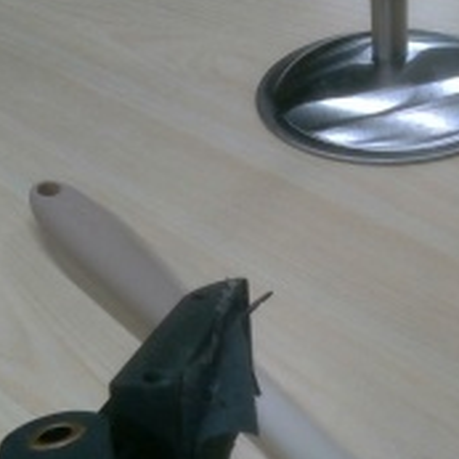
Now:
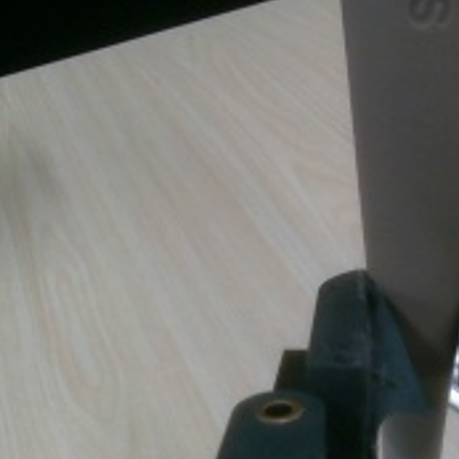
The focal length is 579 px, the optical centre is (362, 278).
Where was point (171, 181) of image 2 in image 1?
out of view
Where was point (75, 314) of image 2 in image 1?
out of view
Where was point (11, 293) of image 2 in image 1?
out of view
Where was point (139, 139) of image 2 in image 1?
out of view
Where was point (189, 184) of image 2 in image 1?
out of view
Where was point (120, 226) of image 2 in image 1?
out of view
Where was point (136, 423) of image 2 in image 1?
out of view
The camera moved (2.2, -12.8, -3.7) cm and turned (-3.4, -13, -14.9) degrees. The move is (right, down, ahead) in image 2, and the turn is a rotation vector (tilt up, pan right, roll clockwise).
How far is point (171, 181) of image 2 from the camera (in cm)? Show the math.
In image 1: out of view, so can't triangulate
Depth ≈ 42.3 cm
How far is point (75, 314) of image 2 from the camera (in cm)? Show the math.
In image 1: out of view, so can't triangulate
Depth ≈ 34.3 cm
